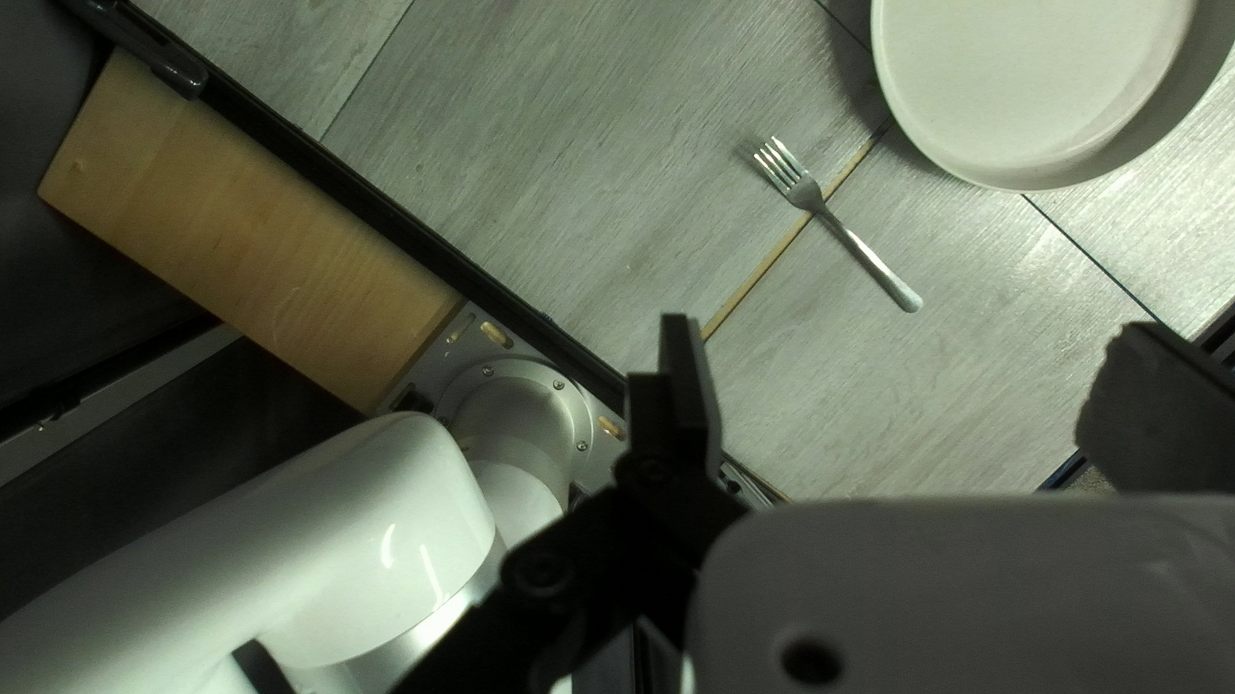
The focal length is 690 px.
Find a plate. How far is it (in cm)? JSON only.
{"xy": [1039, 87], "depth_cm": 49.4}
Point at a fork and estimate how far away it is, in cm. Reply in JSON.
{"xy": [786, 172], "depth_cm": 51.1}
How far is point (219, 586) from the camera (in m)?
0.230
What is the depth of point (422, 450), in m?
0.266
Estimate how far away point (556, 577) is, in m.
0.093
